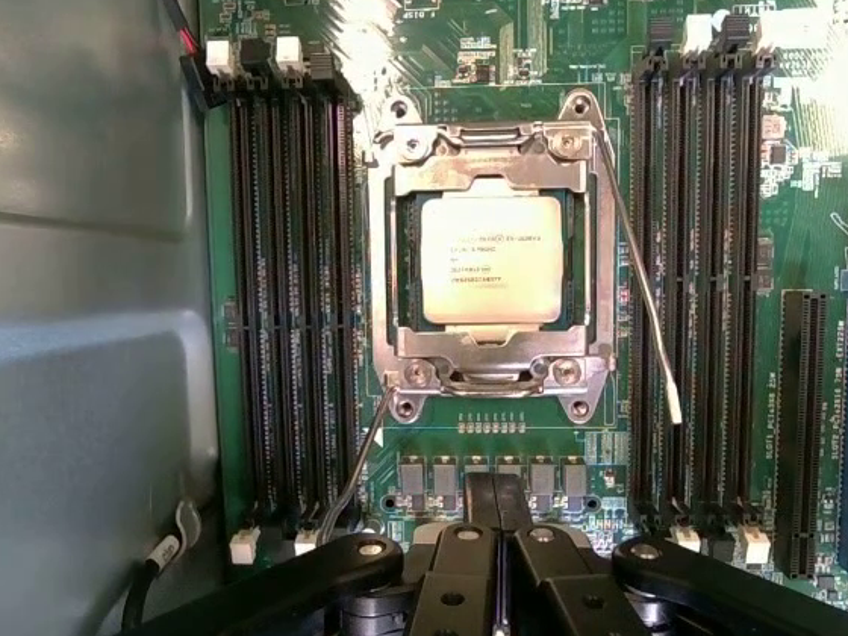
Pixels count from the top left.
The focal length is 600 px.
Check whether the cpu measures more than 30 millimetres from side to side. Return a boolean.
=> True
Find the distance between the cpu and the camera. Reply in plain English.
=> The cpu sits about 180 millimetres away.
